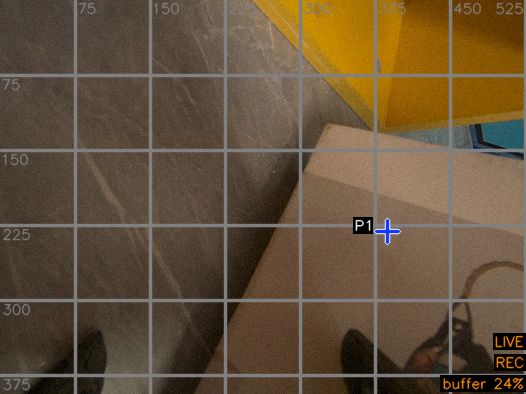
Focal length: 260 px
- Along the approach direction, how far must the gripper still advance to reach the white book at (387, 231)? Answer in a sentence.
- The axial distance from the jaws to the white book at (387, 231) is 1.2 inches.
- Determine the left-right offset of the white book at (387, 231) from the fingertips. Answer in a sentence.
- Seen from the wrist camera, the white book at (387, 231) is offset from the fingertips by 2.7 inches right.
